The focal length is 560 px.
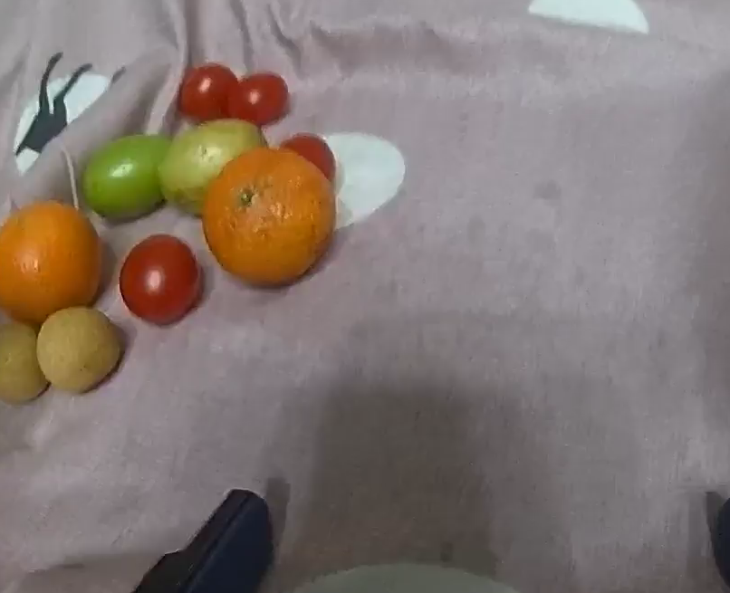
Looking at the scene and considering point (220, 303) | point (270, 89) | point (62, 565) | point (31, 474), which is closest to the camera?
point (62, 565)

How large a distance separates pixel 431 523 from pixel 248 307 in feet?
0.308

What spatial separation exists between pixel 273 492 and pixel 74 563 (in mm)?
59

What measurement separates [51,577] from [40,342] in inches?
2.92

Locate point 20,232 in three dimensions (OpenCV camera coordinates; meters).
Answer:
(-0.122, -0.024, 0.167)

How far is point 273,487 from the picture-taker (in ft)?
0.433

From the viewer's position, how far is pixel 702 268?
0.461ft

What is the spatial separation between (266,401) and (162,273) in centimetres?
5.3

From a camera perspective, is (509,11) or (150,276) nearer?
(150,276)

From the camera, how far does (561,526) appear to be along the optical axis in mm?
108

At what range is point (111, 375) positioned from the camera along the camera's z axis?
169mm

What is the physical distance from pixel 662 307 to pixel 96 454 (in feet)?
0.559

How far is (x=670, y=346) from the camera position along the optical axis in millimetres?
130

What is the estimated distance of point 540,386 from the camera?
137 millimetres

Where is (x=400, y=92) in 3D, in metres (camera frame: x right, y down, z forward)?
(0.014, -0.098, 0.258)

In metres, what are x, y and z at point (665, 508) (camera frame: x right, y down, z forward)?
(0.063, 0.046, 0.100)

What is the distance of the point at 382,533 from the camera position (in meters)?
0.117

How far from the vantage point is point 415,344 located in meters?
0.157

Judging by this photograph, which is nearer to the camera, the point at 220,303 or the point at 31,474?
the point at 31,474

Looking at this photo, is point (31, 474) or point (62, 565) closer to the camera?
point (62, 565)

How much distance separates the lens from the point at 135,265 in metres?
0.169

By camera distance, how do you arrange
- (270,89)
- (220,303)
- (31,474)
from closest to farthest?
1. (31,474)
2. (220,303)
3. (270,89)

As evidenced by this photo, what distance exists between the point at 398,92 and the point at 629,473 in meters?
0.208
